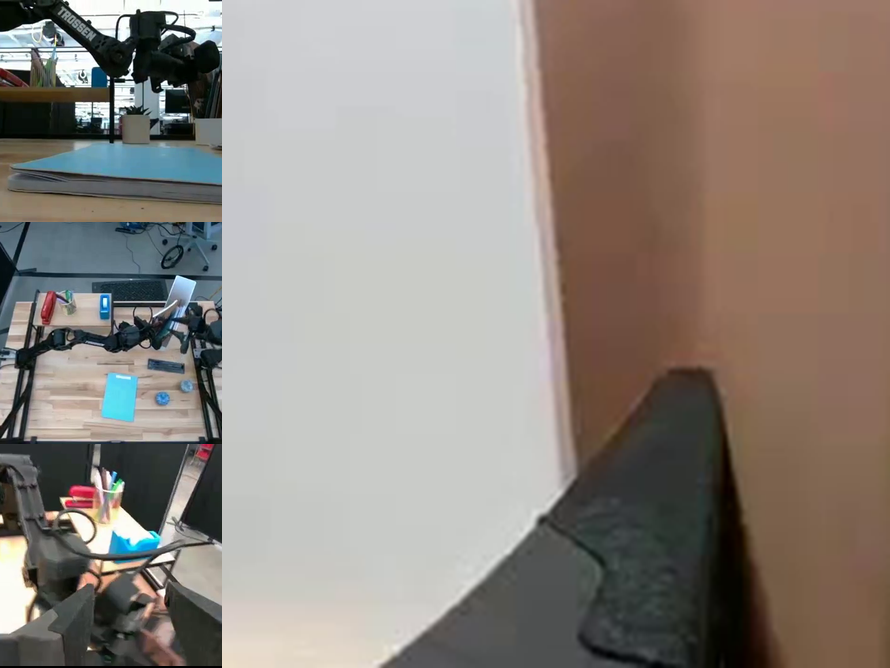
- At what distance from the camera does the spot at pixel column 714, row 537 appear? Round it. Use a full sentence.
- The estimated depth of the spot at pixel column 714, row 537 from the camera is 0.08 meters.
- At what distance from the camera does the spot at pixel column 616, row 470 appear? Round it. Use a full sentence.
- The estimated depth of the spot at pixel column 616, row 470 from the camera is 0.08 meters.
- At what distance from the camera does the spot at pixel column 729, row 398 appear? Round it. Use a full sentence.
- The estimated depth of the spot at pixel column 729, row 398 from the camera is 0.09 meters.
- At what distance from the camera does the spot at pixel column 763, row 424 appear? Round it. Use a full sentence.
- The estimated depth of the spot at pixel column 763, row 424 from the camera is 0.09 meters.
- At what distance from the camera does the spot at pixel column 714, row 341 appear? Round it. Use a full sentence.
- The estimated depth of the spot at pixel column 714, row 341 from the camera is 0.10 meters.
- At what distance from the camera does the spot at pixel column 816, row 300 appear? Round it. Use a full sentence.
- The estimated depth of the spot at pixel column 816, row 300 from the camera is 0.08 meters.
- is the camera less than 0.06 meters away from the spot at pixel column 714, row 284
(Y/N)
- N
